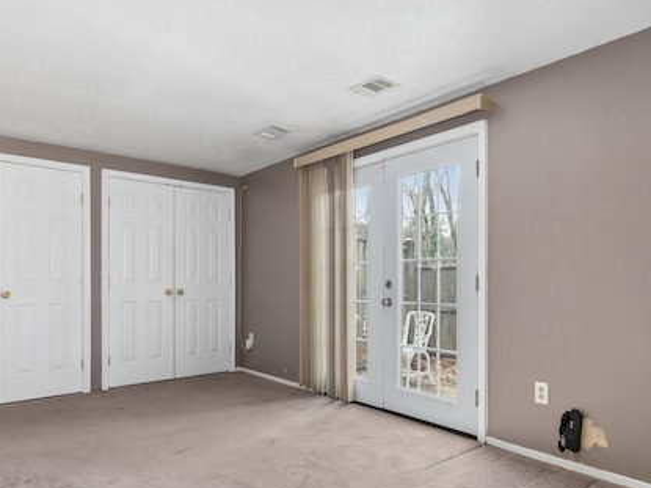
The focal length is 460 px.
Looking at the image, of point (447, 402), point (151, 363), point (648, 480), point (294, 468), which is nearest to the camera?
point (648, 480)

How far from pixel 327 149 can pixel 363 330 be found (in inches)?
65.0

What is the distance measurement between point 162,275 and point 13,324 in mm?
1341

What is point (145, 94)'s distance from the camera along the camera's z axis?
3440 mm

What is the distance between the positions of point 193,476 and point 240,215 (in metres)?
3.60

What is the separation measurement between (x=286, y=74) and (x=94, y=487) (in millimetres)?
2596

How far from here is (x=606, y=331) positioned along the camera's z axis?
7.64 ft

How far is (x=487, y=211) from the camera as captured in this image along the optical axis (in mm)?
2980

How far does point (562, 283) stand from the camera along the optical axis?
2.55m

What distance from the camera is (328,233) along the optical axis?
14.1 feet

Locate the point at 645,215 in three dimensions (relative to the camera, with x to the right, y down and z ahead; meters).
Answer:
(1.64, -0.15, 2.21)

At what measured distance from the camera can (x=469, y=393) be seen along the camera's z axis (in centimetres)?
299

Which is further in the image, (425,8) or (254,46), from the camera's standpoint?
(254,46)

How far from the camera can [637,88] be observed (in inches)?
90.8

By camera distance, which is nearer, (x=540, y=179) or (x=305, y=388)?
(x=540, y=179)

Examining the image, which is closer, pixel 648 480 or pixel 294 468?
pixel 648 480

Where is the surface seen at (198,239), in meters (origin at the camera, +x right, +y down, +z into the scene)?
(-1.42, -0.04, 5.46)

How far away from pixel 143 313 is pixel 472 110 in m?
3.85

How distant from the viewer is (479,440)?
9.46 feet

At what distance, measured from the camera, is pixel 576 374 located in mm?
2433

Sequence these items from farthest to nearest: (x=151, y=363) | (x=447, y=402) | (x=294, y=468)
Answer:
1. (x=151, y=363)
2. (x=447, y=402)
3. (x=294, y=468)

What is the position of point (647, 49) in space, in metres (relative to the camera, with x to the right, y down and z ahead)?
(1.65, -1.00, 2.28)

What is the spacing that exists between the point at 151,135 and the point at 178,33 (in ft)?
6.27
